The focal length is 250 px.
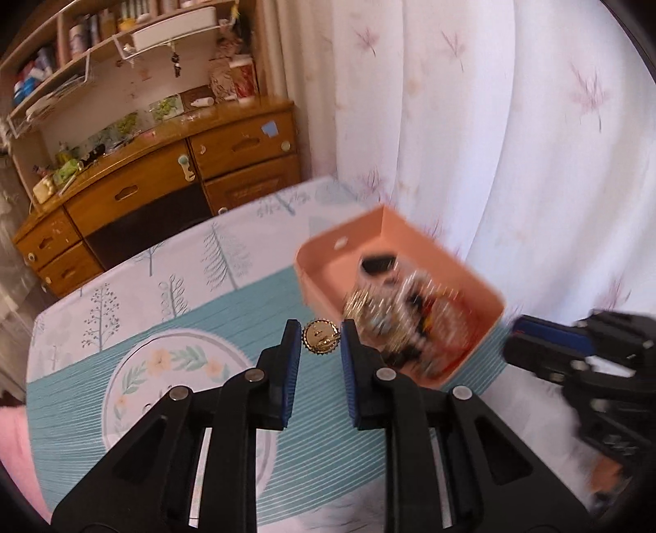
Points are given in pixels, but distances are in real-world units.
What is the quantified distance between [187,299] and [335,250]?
0.596ft

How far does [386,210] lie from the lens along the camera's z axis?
27.0 centimetres

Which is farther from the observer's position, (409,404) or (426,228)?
(426,228)

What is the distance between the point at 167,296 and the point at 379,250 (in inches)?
10.50

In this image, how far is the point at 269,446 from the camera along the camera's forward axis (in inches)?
6.20

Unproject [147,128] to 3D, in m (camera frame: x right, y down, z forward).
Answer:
(-0.848, -0.635, 0.890)

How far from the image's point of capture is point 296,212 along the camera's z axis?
367 mm

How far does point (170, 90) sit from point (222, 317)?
47.17 inches

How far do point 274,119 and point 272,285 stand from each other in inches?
25.32

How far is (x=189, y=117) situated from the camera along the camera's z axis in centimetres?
77.5

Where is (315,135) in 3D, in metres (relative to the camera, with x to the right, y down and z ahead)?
(-0.017, -0.355, 0.667)

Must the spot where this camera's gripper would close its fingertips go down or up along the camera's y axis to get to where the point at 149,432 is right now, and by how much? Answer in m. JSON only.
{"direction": "down", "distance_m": 0.018}

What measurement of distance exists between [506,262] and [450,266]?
5.74 inches

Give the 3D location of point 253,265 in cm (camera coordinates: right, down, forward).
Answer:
(-8.3, 0.9, 29.7)

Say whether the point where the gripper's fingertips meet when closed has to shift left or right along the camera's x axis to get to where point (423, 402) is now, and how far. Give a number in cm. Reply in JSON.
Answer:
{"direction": "right", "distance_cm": 3.3}

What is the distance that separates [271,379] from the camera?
80mm

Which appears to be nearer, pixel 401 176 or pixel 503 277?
pixel 503 277

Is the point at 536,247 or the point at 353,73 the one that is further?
the point at 353,73

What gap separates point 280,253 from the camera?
0.308m

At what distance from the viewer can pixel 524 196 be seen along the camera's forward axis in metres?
0.225

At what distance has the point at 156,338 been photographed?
228 millimetres

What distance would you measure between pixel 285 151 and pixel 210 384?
0.770m

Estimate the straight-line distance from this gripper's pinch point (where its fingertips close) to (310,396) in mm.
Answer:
100

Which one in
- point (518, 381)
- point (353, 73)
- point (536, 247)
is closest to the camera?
point (518, 381)

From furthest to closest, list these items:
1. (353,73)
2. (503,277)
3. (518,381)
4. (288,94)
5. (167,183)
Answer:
(288,94) → (167,183) → (353,73) → (503,277) → (518,381)

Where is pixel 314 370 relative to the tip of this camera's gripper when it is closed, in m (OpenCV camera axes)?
(-0.006, 0.062, 0.075)

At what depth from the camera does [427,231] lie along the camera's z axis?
0.490m
